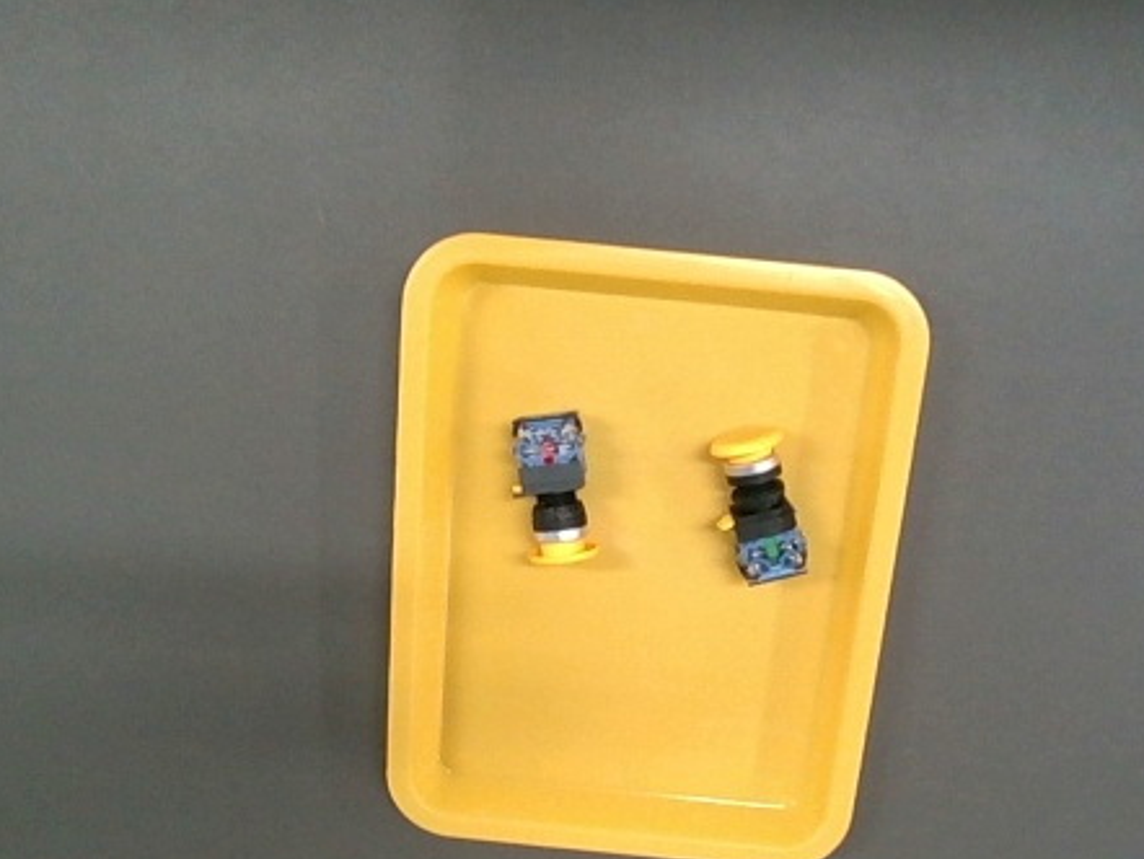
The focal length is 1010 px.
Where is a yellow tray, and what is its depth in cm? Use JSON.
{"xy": [643, 702], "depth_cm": 57.8}
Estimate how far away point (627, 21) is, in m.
0.489
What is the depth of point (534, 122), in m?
0.503
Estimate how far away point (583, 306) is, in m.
0.524
